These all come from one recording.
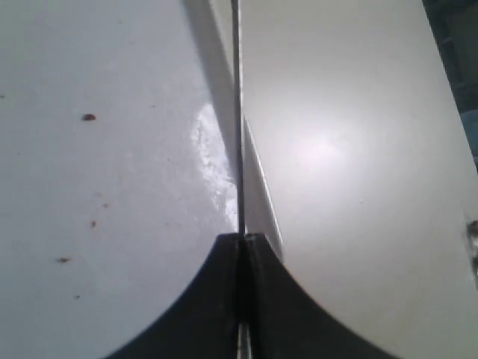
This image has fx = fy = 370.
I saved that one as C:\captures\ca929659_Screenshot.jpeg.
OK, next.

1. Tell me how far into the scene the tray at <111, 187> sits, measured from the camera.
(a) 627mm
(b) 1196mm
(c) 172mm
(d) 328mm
(c)
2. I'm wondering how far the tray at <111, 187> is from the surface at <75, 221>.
23mm
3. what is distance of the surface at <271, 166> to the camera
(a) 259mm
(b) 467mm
(a)
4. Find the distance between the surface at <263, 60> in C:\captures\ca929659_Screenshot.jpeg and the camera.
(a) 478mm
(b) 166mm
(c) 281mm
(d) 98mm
(c)
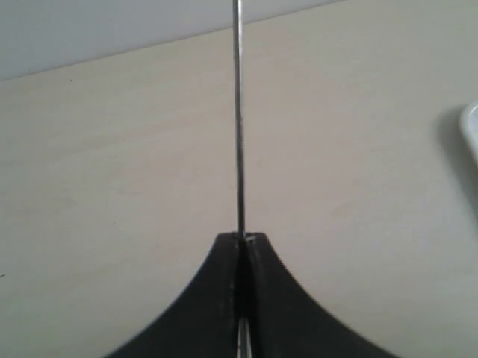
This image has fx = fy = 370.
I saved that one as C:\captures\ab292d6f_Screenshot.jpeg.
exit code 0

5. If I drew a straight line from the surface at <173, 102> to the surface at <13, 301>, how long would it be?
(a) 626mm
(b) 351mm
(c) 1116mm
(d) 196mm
(d)
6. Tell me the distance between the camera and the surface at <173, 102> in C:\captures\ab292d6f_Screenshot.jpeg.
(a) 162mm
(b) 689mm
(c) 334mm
(c)
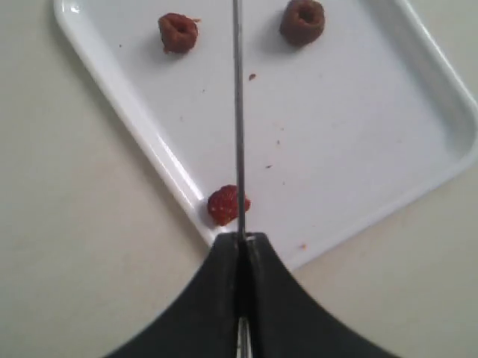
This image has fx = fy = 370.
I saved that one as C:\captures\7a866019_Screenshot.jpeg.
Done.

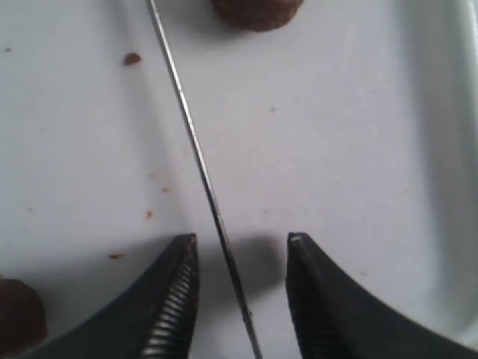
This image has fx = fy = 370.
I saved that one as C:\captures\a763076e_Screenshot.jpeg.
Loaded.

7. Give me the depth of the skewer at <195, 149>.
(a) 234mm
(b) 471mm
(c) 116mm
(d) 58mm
(c)
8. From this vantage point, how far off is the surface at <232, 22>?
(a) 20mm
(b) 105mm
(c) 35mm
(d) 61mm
(b)
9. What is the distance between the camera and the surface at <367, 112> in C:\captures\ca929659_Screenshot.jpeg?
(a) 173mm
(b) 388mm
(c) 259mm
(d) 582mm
(b)
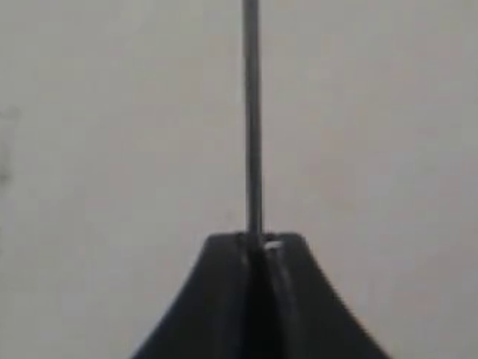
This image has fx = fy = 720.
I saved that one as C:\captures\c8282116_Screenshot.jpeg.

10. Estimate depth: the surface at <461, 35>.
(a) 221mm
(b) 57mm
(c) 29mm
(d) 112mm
(a)
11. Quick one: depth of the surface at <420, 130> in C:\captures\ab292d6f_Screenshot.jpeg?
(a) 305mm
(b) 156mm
(a)
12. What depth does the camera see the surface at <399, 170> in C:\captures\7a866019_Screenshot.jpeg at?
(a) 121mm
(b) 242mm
(b)
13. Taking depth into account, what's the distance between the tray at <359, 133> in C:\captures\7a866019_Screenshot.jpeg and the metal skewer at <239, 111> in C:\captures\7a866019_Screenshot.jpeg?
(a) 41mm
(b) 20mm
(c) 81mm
(c)
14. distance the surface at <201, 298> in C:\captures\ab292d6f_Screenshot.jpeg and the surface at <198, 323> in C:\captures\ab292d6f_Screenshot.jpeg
10mm
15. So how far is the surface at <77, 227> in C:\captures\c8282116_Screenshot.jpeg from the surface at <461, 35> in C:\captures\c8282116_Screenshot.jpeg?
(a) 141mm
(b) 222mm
(a)
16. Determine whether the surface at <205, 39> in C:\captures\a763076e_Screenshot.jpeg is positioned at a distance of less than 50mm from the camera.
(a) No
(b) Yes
(a)
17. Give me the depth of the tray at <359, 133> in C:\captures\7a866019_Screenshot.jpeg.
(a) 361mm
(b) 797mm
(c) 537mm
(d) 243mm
(d)
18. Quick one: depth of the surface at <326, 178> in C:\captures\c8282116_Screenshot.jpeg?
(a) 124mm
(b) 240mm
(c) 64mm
(b)
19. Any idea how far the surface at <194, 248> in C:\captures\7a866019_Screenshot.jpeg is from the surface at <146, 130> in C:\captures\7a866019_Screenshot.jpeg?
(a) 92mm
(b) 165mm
(a)
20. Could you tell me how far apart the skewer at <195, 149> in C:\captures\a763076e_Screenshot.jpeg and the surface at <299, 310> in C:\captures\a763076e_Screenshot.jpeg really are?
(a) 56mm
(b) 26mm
(a)
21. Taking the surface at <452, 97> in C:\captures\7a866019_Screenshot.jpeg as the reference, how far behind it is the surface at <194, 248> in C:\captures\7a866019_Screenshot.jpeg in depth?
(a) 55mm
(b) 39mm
(b)
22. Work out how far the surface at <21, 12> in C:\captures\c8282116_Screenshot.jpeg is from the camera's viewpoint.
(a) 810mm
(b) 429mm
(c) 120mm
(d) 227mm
(d)
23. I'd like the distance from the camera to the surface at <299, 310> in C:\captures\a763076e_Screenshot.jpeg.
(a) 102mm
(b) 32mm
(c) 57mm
(a)
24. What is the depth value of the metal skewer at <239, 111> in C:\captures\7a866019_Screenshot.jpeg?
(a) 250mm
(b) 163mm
(a)
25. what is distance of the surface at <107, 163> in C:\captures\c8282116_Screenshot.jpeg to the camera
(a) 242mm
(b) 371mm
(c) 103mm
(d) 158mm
(a)
